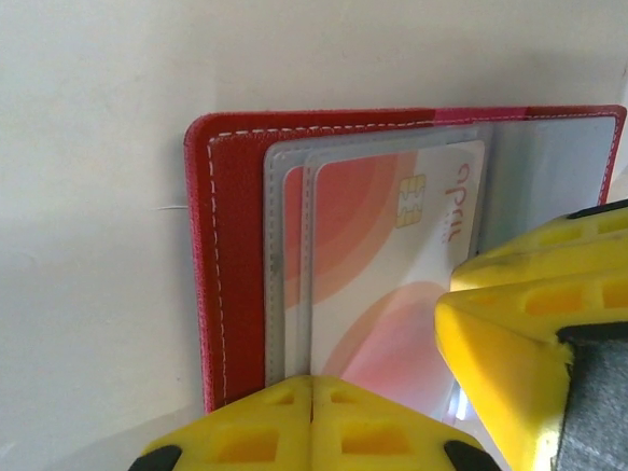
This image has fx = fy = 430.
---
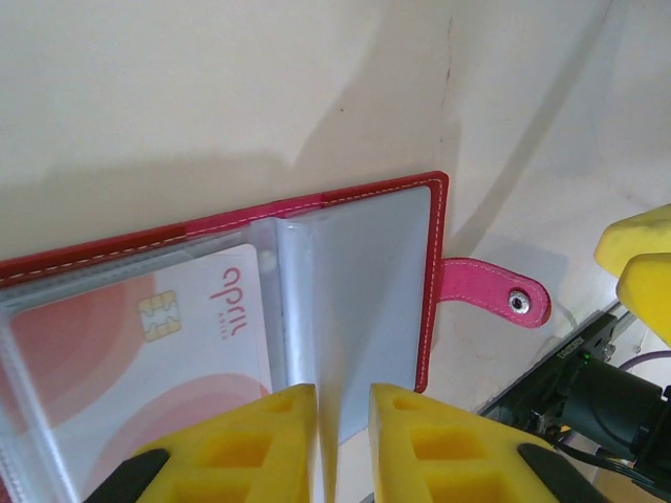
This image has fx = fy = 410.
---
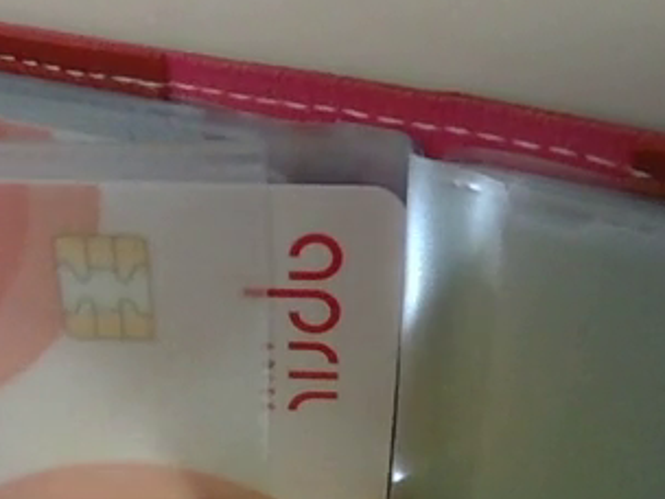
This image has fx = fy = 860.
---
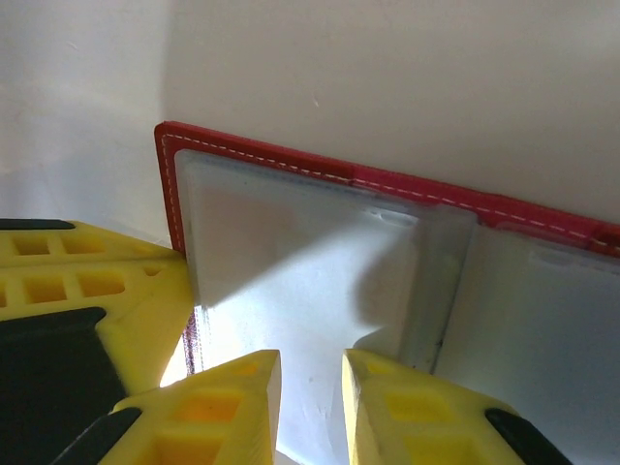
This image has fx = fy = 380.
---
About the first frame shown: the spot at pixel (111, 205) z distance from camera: 7 centimetres
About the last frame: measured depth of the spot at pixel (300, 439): 12 centimetres
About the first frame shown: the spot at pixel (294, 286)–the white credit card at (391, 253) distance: 3 centimetres
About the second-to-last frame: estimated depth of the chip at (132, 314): 8 centimetres
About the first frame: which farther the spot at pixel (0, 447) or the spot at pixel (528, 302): the spot at pixel (528, 302)
